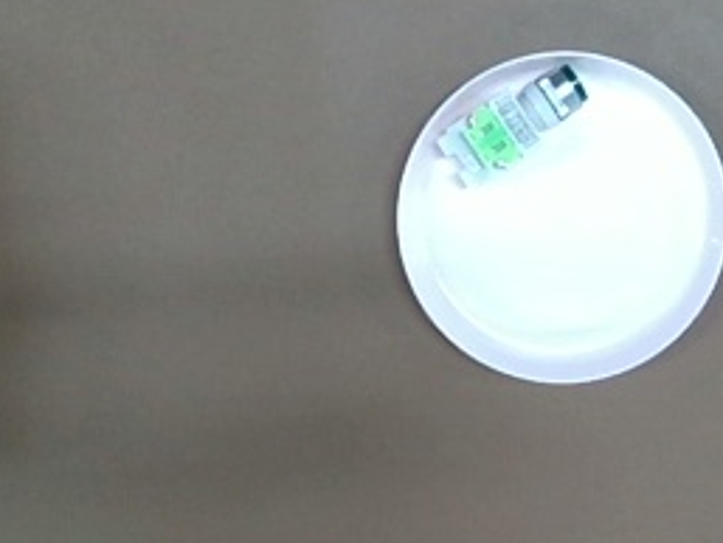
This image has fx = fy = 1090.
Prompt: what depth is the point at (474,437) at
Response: 63.6 cm

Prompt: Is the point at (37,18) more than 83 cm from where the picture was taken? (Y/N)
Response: N

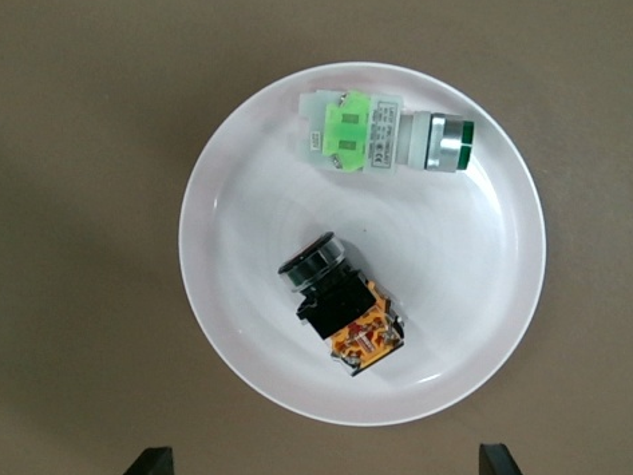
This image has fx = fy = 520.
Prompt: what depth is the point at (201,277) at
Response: 28.4 cm

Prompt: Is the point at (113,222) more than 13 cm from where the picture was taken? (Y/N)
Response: Y

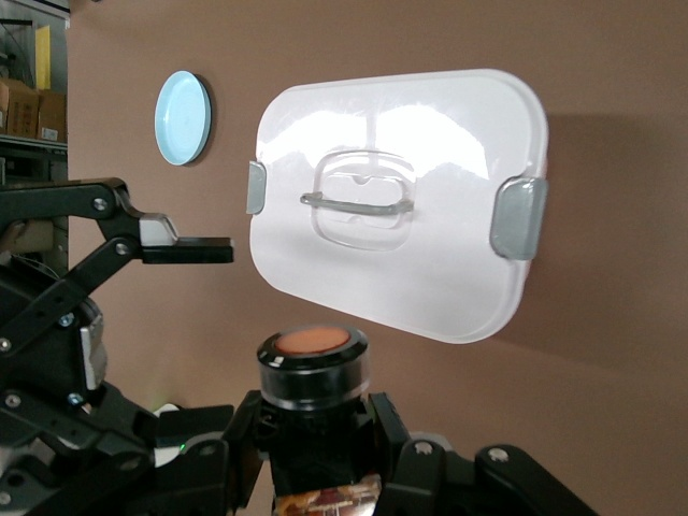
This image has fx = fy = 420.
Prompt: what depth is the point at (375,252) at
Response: 41.8 cm

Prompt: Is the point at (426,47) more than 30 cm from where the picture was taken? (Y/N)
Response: Y

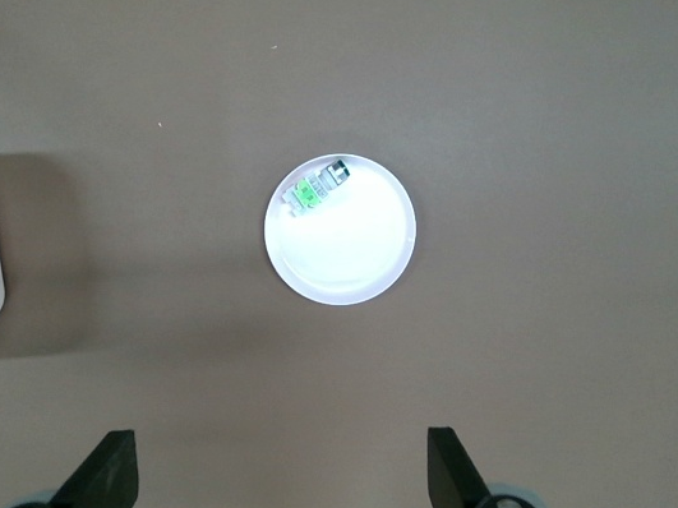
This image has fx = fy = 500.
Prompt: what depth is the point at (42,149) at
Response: 59.2 cm

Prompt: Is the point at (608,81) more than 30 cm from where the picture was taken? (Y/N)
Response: Y

